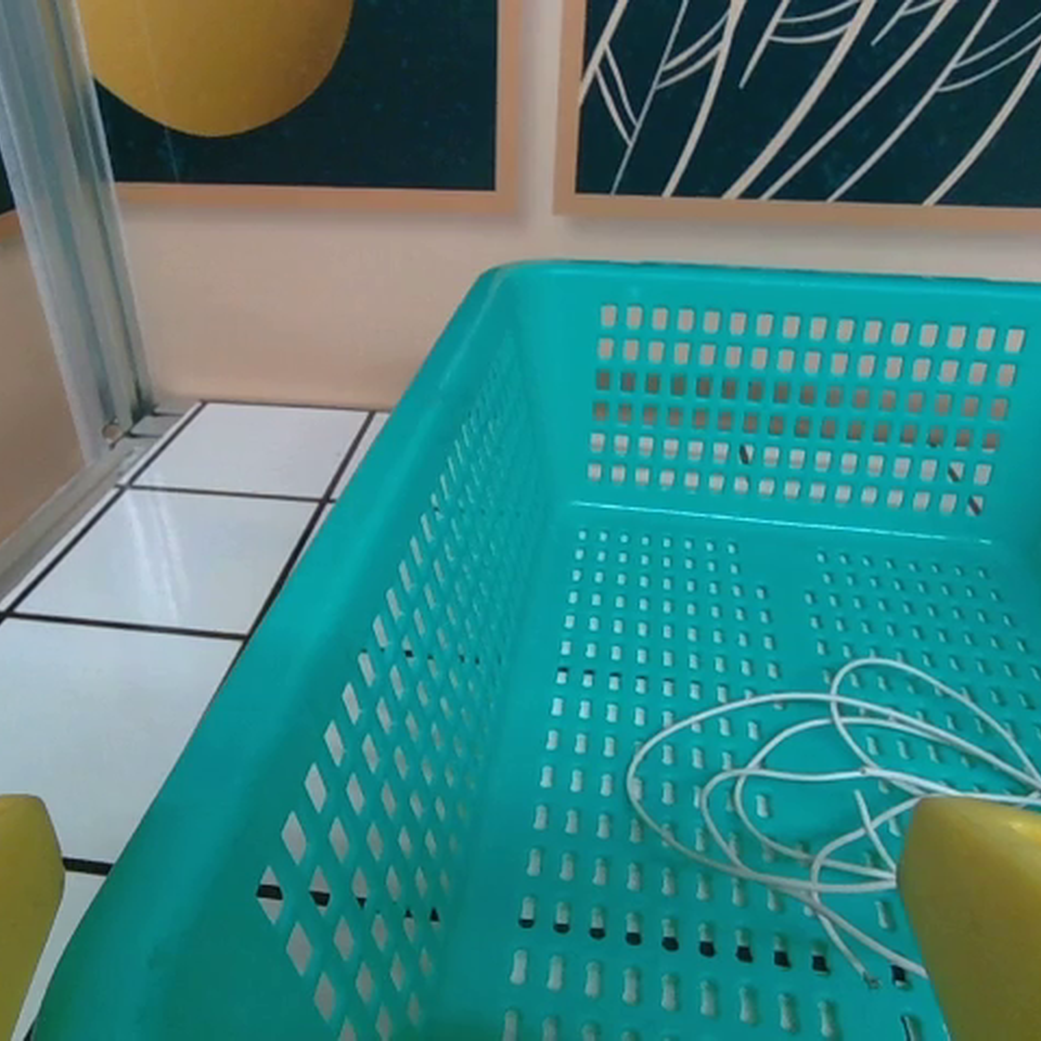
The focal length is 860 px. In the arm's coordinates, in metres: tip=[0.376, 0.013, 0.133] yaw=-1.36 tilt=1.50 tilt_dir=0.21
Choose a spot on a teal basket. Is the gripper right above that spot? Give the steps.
Teal basket: pixel (660, 493)
Going straight down, the gripper lands: below the image
Gap right in the image ≈ 0.082 m
Gap up in the image ≈ 0.270 m
Image right, in the arm's axes = (cos(yaw), sin(yaw)) = (cos(-1.36), sin(-1.36)) = (0.209, -0.978)
Image up, in the arm's axes = (-sin(yaw), cos(yaw)) = (0.978, 0.209)
Move = gap right · image right + gap up · image up = 0.082 · (0.209, -0.978) + 0.270 · (0.978, 0.209) = (0.281, -0.024) m
Target = tip + move = (0.376, 0.013) + (0.281, -0.024) = (0.657, -0.011) m
Length of the move = √(0.281² + (-0.024)²) = 0.282 m
Lined up (within 0.02 m)? 0.282 ≥ 0.02, so no
